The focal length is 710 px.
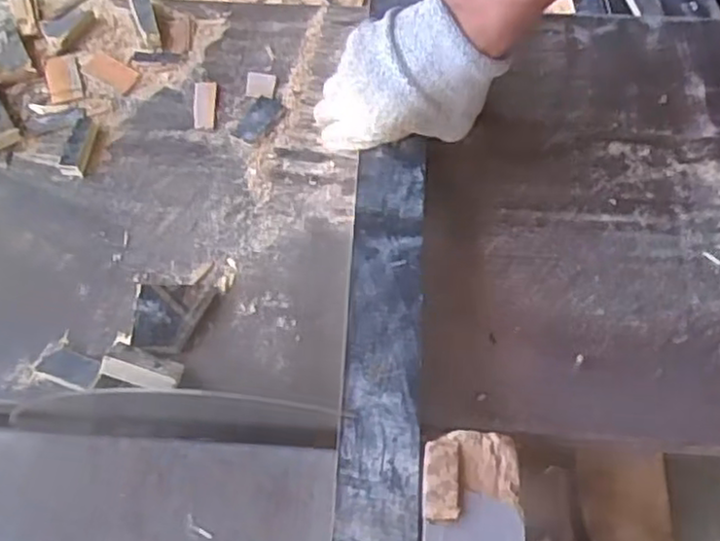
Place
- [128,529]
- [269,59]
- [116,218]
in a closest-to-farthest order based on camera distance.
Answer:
[128,529]
[116,218]
[269,59]

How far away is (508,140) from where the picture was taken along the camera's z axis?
22.26 inches

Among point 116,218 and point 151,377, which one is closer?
point 151,377

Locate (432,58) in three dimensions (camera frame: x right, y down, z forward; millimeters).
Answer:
(46, -135, 456)

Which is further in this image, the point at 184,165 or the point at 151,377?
the point at 184,165

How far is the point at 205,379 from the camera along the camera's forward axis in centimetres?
47.5

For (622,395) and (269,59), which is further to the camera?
(269,59)

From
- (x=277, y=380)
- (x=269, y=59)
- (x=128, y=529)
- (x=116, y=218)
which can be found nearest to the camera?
(x=128, y=529)

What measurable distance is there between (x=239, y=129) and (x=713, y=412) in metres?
0.403

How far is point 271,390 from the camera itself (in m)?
0.478

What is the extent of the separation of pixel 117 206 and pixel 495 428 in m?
0.319

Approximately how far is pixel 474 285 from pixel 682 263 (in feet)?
0.519

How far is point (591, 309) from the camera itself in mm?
510

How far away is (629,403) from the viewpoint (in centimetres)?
48.0

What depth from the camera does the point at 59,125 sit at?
0.565m

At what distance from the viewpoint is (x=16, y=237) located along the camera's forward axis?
523 millimetres

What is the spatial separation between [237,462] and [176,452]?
40mm

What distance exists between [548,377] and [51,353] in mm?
334

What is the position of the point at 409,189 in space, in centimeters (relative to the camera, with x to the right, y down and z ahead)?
(3.3, -5.5, 48.5)

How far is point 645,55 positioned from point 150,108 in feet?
1.392

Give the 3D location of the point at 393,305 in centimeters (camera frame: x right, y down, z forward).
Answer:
(2.1, 2.2, 44.6)

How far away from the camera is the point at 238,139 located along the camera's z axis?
56.6cm

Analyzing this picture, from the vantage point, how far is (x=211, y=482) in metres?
0.449
